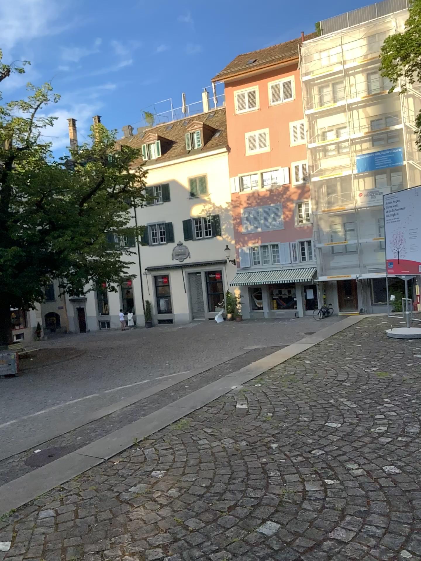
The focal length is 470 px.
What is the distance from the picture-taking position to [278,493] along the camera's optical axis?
8.56ft

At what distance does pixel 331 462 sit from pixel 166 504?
41.9 inches

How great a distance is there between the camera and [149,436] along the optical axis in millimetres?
3682

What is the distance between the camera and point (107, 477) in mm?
2975

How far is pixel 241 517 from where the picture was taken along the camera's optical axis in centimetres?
241

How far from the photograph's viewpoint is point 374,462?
9.55 feet

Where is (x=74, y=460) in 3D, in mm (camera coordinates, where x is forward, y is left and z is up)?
(3242, 932, -1284)

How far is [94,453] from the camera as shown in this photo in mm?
3344

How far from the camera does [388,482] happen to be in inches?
105

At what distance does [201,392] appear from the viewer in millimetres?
4879

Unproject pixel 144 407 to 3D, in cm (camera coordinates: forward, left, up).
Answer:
(460, 63, -131)

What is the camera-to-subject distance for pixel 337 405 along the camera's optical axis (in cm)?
410

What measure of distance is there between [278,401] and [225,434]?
93 centimetres

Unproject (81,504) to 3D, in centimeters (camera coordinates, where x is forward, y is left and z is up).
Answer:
(266, 73, -130)
